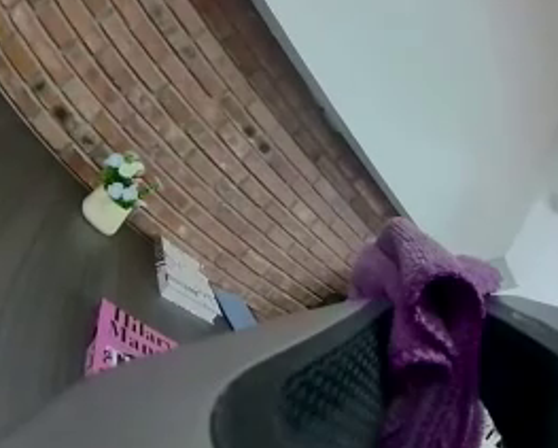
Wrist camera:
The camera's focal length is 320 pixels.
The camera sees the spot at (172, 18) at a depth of 809 mm.
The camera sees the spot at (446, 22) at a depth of 906 mm.
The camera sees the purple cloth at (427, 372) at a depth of 95 mm.
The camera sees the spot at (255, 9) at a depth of 854 mm.
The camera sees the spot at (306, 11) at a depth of 769 mm.
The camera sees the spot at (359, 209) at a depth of 1295 mm.
